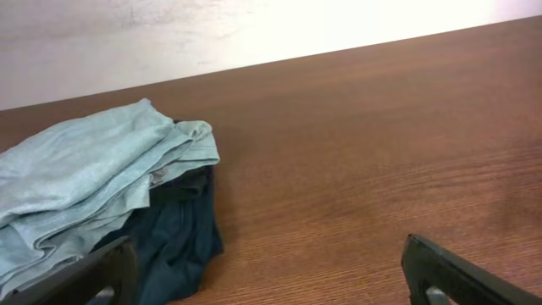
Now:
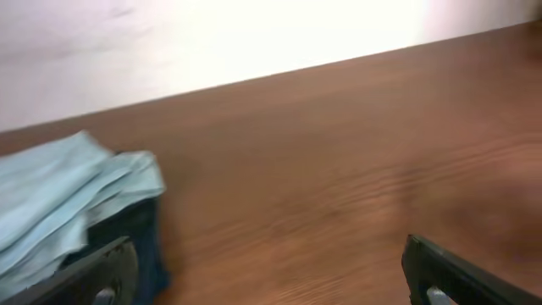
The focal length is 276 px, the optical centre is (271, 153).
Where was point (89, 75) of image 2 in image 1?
[151, 47]
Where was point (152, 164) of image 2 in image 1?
[208, 134]
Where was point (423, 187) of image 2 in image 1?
[498, 182]
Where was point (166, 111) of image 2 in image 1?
[220, 85]
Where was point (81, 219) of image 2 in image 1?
[147, 180]
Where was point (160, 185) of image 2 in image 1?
[214, 156]
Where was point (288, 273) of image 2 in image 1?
[340, 254]
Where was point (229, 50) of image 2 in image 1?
[286, 25]
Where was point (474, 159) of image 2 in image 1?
out of view
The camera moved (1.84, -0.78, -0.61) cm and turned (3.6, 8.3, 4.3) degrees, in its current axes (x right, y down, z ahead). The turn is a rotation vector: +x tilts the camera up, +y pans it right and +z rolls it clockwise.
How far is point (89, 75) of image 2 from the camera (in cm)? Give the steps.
Match in image 1: (151, 47)
Lens distortion: small
Corrected for the turn = (151, 47) rotated by (-3.6, -8.3, -4.3) degrees = (96, 70)
Shift in x = 96 − 89 = 7 px, too small to triangulate
Depth ≈ 52.3 cm
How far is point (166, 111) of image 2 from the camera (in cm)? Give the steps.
Match in image 1: (220, 85)
Lens distortion: small
Corrected for the turn = (220, 85) rotated by (-3.6, -8.3, -4.3) degrees = (174, 106)
Shift in x = 174 − 166 = 8 px, too small to triangulate
Depth ≈ 53.4 cm
